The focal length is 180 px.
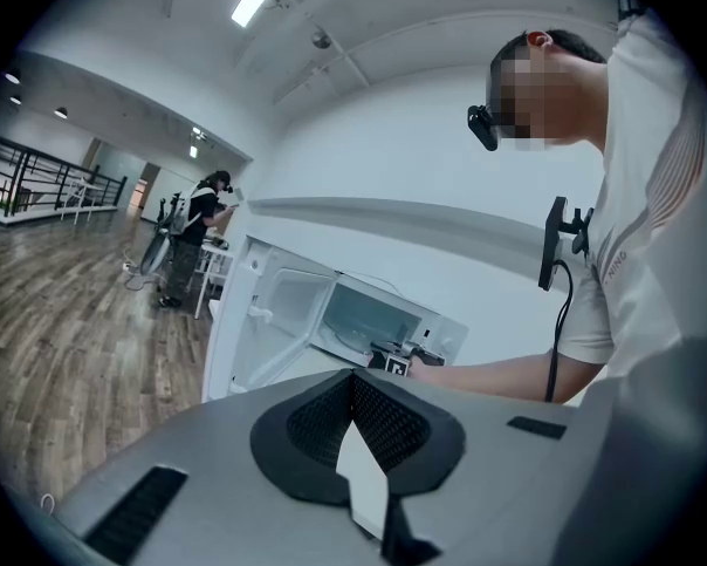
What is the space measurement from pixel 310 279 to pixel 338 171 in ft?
4.072

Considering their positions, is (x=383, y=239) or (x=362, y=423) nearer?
(x=362, y=423)

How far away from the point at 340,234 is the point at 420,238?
605 mm

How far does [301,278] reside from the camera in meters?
0.278

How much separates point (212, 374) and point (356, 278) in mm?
418

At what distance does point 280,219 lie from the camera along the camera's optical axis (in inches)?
73.70

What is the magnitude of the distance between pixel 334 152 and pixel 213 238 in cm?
163.9

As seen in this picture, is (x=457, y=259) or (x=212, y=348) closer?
(x=212, y=348)

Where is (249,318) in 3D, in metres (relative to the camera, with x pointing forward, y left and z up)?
(0.174, 0.113, -0.038)

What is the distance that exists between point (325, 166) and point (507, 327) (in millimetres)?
1665

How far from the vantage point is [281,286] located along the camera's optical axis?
224 millimetres

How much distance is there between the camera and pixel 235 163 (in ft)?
8.455

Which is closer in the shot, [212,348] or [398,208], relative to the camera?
[212,348]

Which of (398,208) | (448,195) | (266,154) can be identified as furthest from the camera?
(266,154)

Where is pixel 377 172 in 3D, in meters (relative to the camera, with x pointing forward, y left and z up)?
(1.003, -0.153, 0.694)

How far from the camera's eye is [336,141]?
54.58 inches

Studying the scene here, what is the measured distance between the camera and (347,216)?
4.241ft

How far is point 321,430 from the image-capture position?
0.236 ft

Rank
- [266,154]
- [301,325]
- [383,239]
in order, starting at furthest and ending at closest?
1. [266,154]
2. [383,239]
3. [301,325]

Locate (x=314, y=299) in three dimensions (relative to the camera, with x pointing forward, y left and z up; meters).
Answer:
(0.447, 0.101, -0.042)

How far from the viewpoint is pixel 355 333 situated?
0.733m

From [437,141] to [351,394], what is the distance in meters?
1.250

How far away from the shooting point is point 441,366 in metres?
0.355
